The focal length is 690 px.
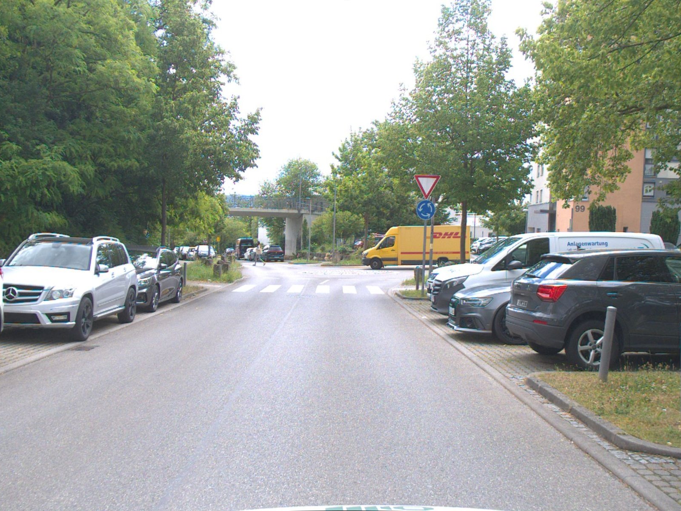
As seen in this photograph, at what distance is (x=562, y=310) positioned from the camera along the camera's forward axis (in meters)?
8.66

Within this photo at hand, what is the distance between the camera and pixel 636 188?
5668 centimetres

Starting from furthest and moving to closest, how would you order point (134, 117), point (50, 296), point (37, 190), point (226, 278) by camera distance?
point (226, 278) → point (134, 117) → point (37, 190) → point (50, 296)

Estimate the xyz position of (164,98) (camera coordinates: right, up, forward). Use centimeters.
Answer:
(-526, 445, 2046)

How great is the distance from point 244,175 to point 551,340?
14650 mm

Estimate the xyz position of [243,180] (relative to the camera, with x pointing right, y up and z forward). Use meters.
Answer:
(-3.01, 2.22, 21.33)

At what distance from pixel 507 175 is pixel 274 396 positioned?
49.7 ft

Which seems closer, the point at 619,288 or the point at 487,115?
the point at 619,288

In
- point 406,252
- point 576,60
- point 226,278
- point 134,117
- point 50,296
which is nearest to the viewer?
point 576,60

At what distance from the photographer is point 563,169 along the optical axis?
27.7 meters

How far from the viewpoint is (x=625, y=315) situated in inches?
340

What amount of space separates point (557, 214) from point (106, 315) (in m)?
57.9

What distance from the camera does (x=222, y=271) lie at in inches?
1158

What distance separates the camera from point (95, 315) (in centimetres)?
1162

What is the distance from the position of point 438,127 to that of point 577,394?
1583cm

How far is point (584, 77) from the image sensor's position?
7030mm

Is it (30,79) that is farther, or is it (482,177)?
(482,177)

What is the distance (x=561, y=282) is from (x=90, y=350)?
708cm

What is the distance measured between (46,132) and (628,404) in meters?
18.0

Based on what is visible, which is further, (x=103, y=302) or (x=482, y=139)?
(x=482, y=139)

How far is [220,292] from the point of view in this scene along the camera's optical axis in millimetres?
24034

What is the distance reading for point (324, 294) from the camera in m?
23.6

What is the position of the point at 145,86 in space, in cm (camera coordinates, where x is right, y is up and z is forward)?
(-525, 433, 1848)
